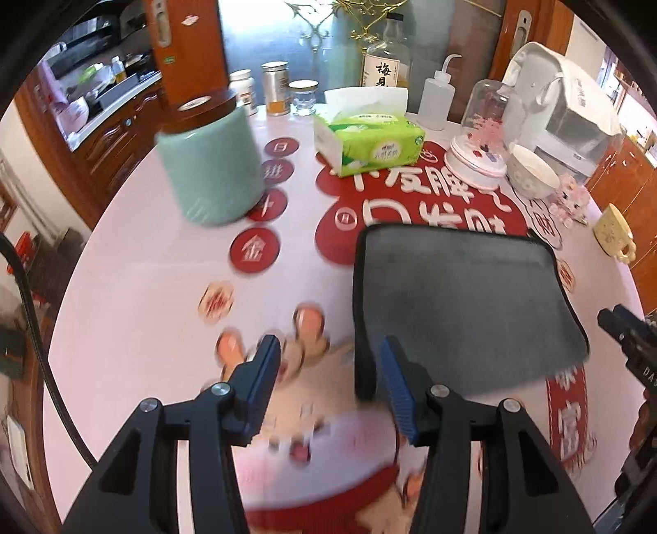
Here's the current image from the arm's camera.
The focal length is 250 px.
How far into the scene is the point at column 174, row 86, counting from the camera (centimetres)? Roughly 40.4 centimetres.
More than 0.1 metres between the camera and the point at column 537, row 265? yes
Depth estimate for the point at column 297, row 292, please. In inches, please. It's roughly 9.2 inches from the lens.
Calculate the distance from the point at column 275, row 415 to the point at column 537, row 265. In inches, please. 13.7 inches
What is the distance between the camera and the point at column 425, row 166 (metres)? Its depth is about 0.345 metres.
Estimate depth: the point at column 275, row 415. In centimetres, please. It's roughly 18.0 centimetres from the lens.
